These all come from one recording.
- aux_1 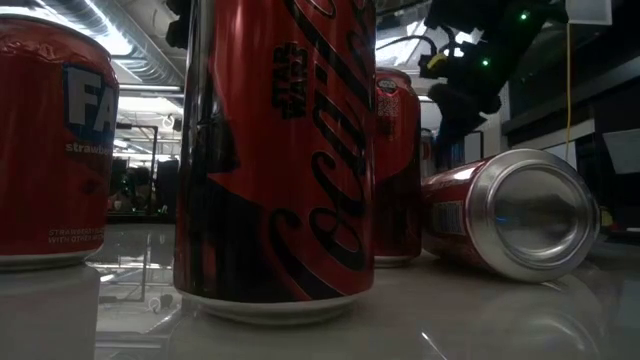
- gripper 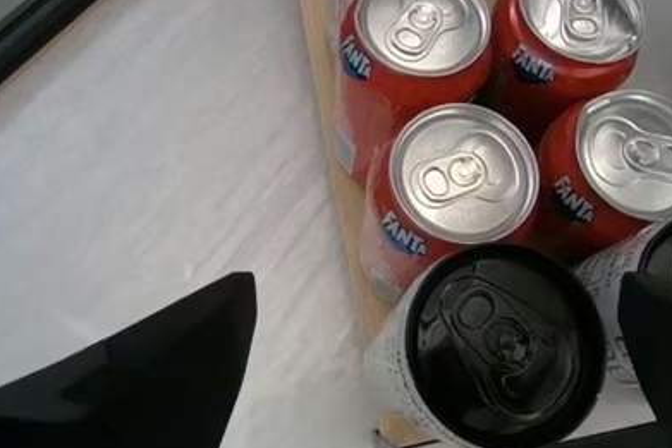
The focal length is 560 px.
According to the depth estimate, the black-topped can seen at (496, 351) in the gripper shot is 14.7 centimeters from the camera.
